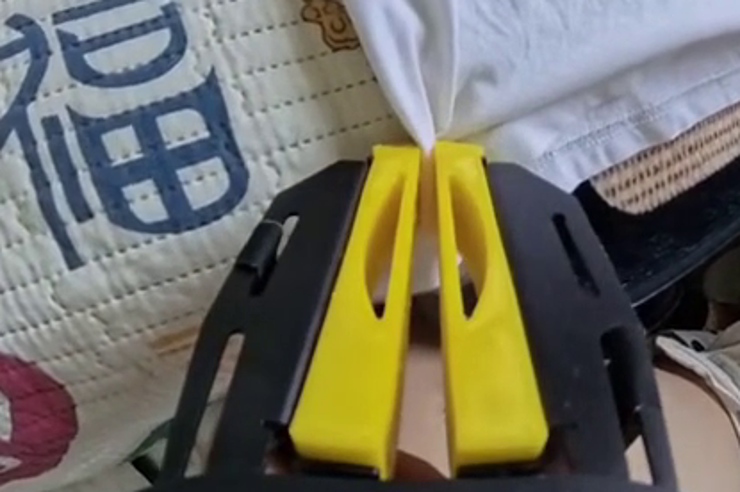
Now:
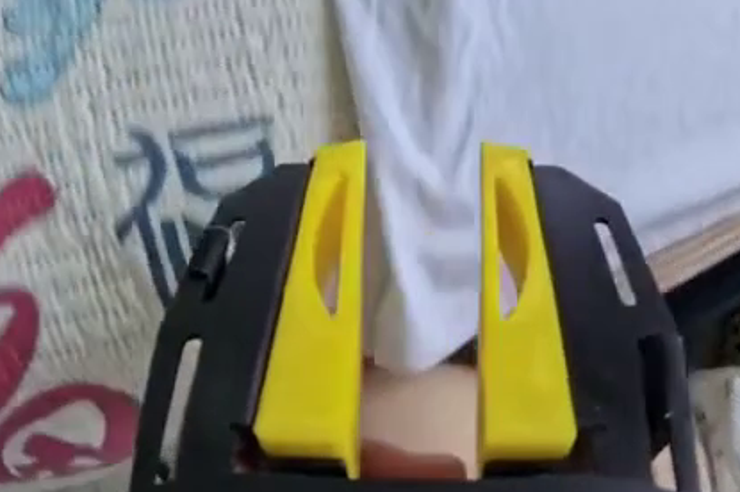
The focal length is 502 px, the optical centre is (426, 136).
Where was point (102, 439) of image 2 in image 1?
[10, 429]
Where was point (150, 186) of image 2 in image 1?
[30, 79]
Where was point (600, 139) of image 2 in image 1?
out of view
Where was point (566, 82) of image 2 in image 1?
out of view
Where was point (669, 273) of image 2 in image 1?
[704, 163]
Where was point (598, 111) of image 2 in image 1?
out of view
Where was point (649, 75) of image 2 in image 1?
out of view
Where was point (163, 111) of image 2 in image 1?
out of view
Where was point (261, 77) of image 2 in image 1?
out of view
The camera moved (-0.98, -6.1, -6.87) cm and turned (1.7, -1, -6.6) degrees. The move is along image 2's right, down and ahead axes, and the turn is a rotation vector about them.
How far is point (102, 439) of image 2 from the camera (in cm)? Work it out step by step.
Match in image 1: (10, 429)
Lens distortion: too large to triangulate
Estimated depth ~ 22.3 cm
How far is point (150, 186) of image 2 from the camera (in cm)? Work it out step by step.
Match in image 1: (30, 79)
Lens distortion: too large to triangulate
Estimated depth ~ 23.6 cm
